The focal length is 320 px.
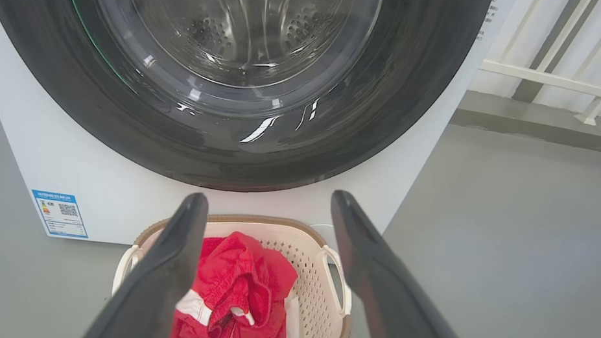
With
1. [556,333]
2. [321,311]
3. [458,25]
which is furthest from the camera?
[556,333]

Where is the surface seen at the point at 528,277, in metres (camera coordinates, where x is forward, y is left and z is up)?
(0.834, -0.579, -0.277)

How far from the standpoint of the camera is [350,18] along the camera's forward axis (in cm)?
37.4

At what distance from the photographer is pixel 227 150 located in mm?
431

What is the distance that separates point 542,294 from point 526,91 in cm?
111.3

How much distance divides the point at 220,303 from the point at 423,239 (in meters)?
0.602

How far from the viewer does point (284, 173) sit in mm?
448

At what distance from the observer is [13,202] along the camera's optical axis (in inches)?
23.34

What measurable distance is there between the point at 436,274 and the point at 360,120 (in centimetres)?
52.8

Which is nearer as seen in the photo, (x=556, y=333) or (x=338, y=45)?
(x=338, y=45)

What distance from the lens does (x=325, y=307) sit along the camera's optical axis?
1.510 ft

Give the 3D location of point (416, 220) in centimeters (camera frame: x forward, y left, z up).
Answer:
(89.5, -31.9, -14.2)

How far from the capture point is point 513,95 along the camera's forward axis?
157.3 cm

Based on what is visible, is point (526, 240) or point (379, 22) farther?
point (526, 240)

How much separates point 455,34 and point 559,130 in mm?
1483

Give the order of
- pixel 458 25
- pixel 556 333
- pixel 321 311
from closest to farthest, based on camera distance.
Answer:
1. pixel 458 25
2. pixel 321 311
3. pixel 556 333

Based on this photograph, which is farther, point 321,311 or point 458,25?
point 321,311

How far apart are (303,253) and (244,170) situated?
194 mm

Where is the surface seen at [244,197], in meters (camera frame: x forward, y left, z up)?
(0.543, 0.098, -0.050)

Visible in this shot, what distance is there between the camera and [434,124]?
1.524 ft

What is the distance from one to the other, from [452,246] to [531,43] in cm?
107.6

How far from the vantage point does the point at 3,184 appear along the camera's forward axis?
2.023 ft

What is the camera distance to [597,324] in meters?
0.769
